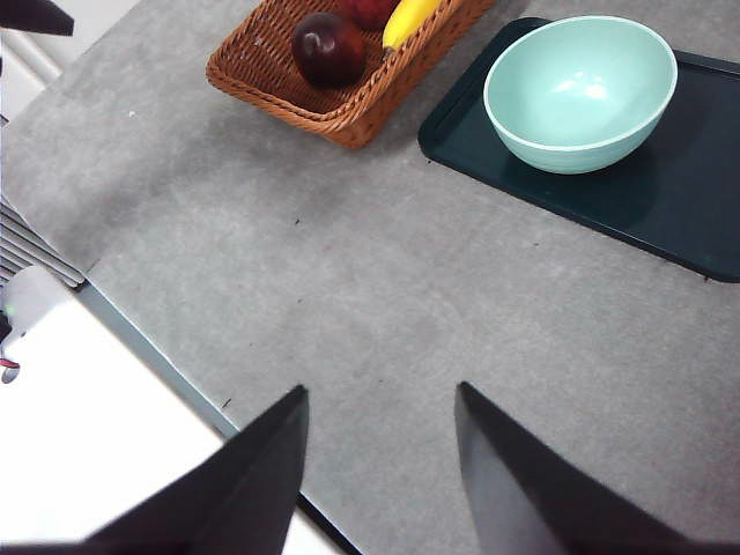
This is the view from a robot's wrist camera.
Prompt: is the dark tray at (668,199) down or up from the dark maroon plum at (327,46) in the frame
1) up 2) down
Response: 2) down

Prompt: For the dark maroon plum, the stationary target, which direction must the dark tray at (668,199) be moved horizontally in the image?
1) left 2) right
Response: 1) left

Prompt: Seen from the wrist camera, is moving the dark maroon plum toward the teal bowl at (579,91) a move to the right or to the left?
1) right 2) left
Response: 1) right

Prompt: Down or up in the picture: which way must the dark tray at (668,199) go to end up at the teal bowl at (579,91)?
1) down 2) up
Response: 2) up

